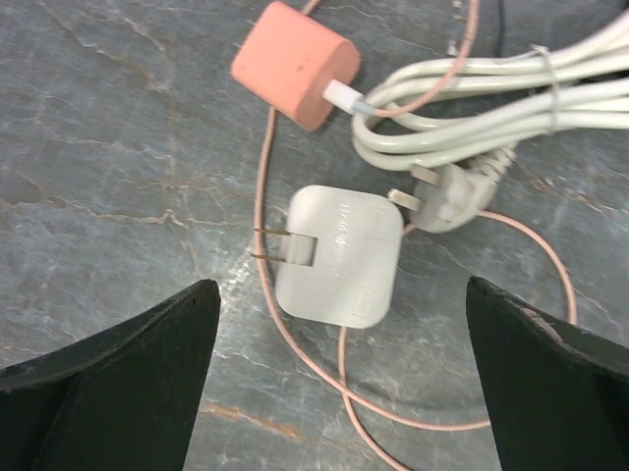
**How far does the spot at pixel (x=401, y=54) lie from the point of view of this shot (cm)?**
21.6 centimetres.

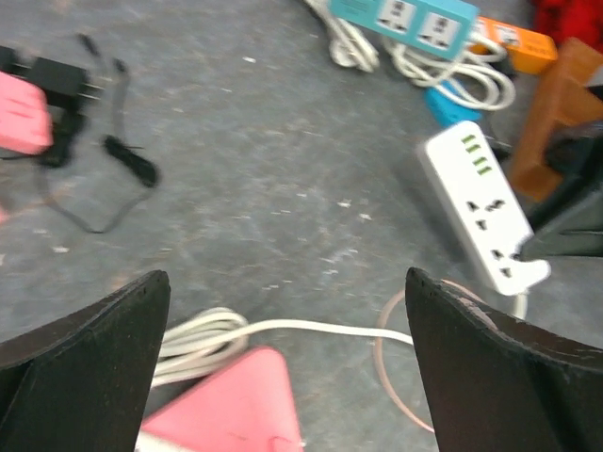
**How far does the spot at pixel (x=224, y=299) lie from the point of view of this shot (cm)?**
35.6 centimetres.

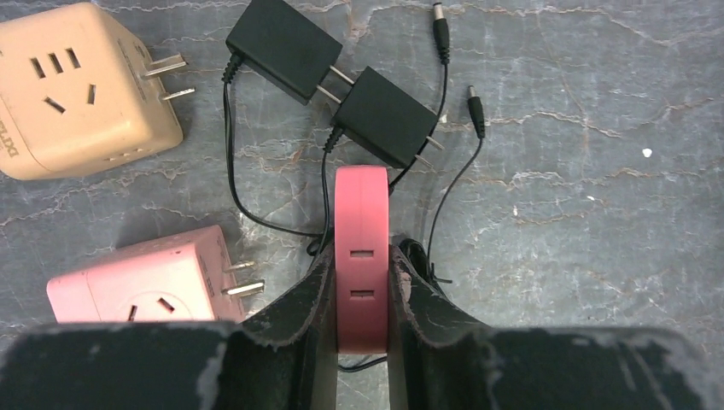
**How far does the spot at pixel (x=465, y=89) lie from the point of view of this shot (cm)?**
23.1 centimetres.

